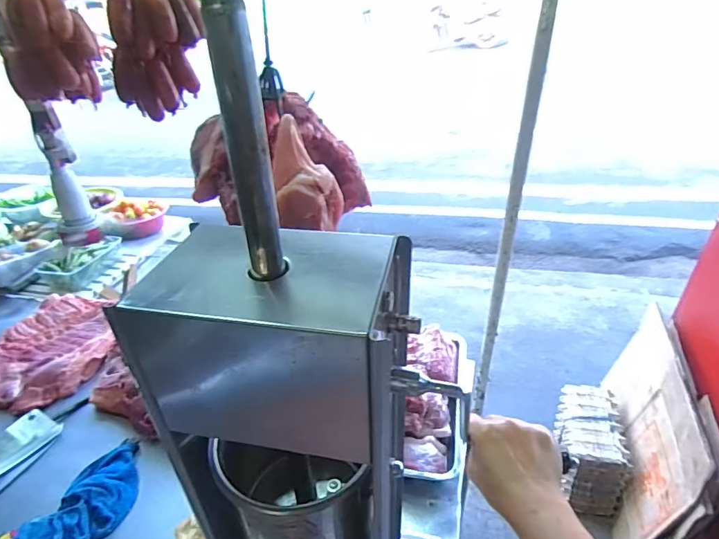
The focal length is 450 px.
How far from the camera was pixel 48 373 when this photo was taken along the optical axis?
41.24 inches

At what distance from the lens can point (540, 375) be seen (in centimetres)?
196.6

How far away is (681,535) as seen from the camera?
110.0 cm

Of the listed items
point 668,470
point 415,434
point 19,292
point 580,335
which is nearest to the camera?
point 415,434

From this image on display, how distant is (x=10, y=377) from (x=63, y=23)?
0.852 metres

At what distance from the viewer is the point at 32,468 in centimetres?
87.1

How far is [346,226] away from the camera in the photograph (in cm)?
294.9

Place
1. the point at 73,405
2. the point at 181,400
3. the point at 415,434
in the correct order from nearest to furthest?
1. the point at 181,400
2. the point at 415,434
3. the point at 73,405

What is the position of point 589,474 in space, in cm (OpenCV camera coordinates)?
(70.3, 63.0, 136.4)

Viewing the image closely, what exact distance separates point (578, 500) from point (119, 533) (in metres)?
1.325

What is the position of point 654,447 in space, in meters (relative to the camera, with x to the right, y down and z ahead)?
(0.837, 0.507, 1.273)

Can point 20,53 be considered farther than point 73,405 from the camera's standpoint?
No

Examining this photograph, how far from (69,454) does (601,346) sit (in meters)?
2.111

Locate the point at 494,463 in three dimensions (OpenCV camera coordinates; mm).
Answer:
(130, 190, 431)

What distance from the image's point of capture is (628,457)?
4.349 ft

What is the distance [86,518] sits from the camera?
0.748 meters

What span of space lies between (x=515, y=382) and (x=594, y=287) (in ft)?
2.850

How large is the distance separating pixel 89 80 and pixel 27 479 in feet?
2.512

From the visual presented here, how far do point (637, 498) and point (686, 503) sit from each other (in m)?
0.203

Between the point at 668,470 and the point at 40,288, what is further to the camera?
the point at 40,288

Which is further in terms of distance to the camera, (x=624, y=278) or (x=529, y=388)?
(x=624, y=278)

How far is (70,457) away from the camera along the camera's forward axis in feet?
2.969

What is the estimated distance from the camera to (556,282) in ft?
8.153
